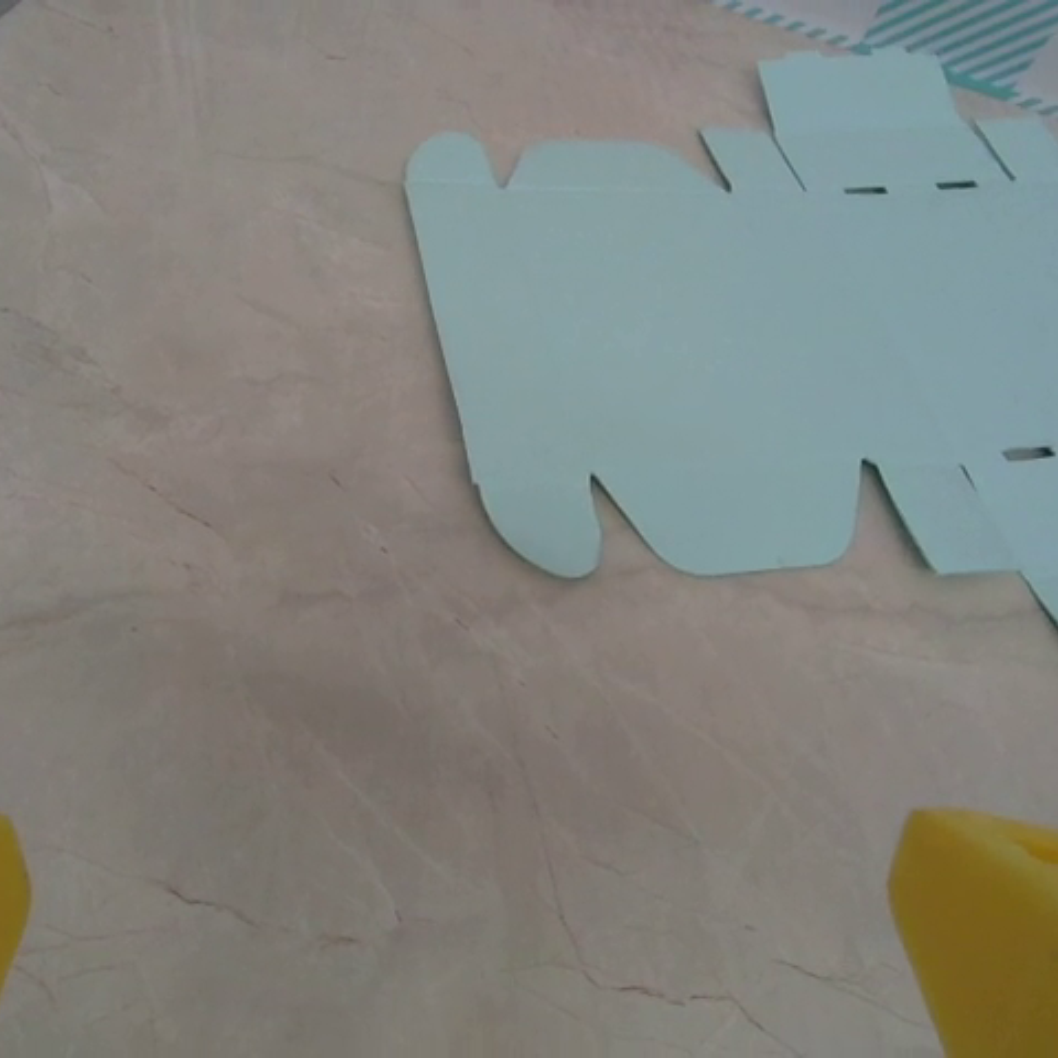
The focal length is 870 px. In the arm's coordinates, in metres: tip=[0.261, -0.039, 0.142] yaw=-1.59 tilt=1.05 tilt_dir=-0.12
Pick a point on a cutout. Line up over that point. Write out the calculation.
Cutout: pixel (1039, 450)
Going straight down, the gripper lands at: (357, 986)
Error right in the picture ~ 0.243 m
Error up in the picture ~ 0.179 m
Picture right, in the arm's axes = (cos(yaw), sin(yaw)) = (cos(-1.59), sin(-1.59)) = (-0.019, -1.000)
Picture up, in the arm's axes = (-sin(yaw), cos(yaw)) = (1.000, -0.019)
Move = error right * picture right + error up * picture up = 0.243 * (-0.019, -1.000) + 0.179 * (1.000, -0.019) = (0.174, -0.246) m
Target = tip + move = (0.261, -0.039) + (0.174, -0.246) = (0.435, -0.285) m
Length of the move = sqrt(0.174**2 + (-0.246)**2) = 0.301 m
Lined up before moving (within 0.02 m)? 0.301 >= 0.02, so no
